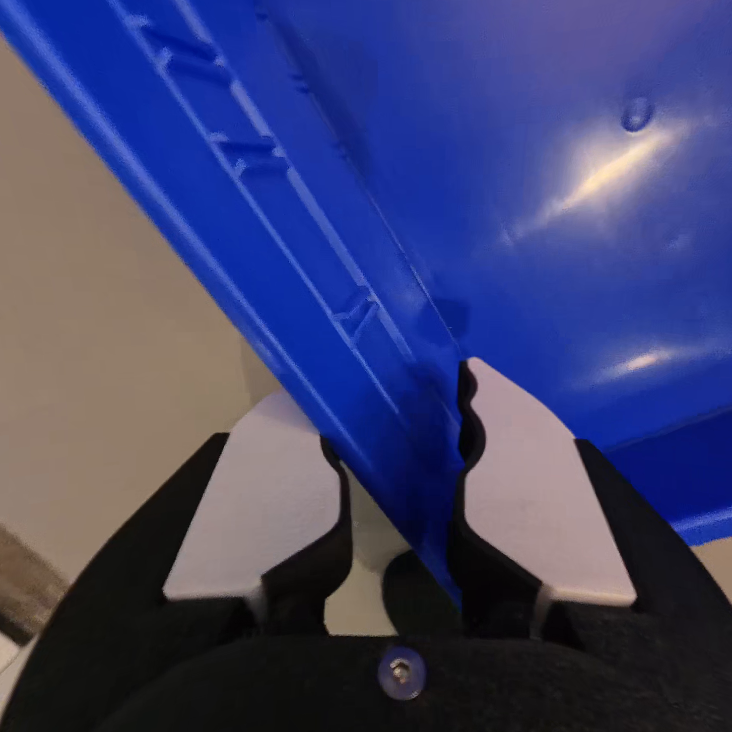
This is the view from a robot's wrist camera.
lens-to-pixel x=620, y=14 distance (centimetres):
12.4
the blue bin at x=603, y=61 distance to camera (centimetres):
13.0
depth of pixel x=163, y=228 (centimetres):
8.1
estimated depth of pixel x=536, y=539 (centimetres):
6.6
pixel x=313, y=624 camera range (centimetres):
5.6
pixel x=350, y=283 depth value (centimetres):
12.0
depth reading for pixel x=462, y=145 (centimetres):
14.8
